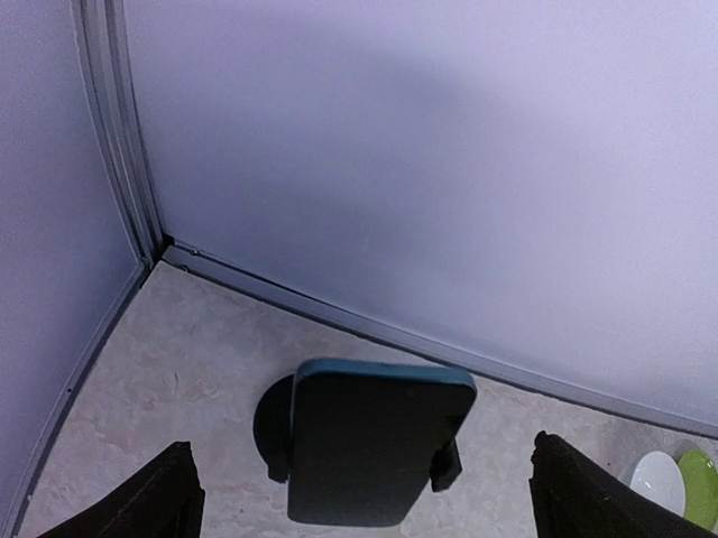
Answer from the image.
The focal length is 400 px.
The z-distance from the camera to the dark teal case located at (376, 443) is 15.8 centimeters.
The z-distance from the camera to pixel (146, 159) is 36.1 centimeters.
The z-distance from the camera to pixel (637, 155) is 22.0 centimeters.
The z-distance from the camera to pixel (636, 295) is 31.6 centimeters.
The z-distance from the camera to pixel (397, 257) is 37.1 centimeters.
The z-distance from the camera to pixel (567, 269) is 32.0 centimeters.
